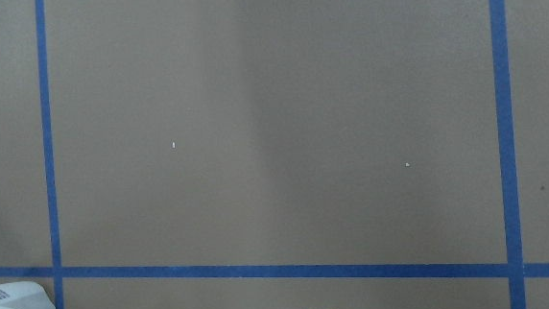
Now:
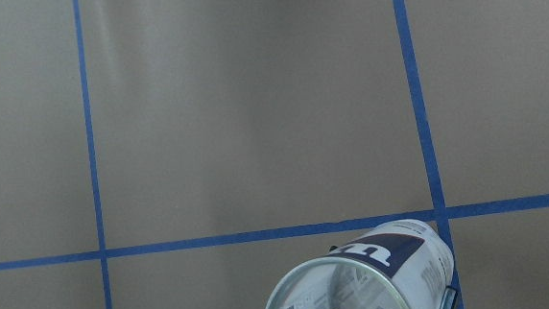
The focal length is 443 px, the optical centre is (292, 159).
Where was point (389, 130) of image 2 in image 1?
[28, 189]
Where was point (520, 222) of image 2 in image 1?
[114, 288]
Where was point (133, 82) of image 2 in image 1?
out of view
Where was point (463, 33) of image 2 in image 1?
[90, 109]
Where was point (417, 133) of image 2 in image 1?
[49, 196]
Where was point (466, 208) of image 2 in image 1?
[78, 270]
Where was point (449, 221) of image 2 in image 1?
[65, 279]
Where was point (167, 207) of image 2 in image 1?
out of view
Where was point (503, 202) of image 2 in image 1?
[104, 269]
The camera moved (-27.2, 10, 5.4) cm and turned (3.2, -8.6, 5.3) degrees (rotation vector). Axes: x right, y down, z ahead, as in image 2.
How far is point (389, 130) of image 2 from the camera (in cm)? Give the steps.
In image 1: (28, 189)
Lens distortion: small
Without the rotation = (28, 189) rotated by (-3.2, 8.6, -5.3) degrees = (114, 231)
Shift in x = 114 - 389 = -275 px
Pixels from centre = 114 - 292 = -178 px
Depth = (focal length * move right - pixels from centre * move ahead) / shift = (443 * (-27.2) - (-178) * 5.4) / (-275) = (-12049.6 - (-961.2)) / (-275) = -11088.4 / (-275) = 40.3 cm
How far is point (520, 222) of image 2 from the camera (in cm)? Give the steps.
In image 1: (114, 288)
Lens distortion: small
Without the rotation = (114, 288) rotated by (-3.2, 8.6, -5.3) degrees = (198, 321)
Shift in x = 198 - 520 = -322 px
Pixels from centre = 198 - 292 = -94 px
Depth = (focal length * move right - pixels from centre * move ahead) / shift = (443 * (-27.2) - (-94) * 5.4) / (-322) = (-12049.6 - (-507.6)) / (-322) = -11542 / (-322) = 35.8 cm
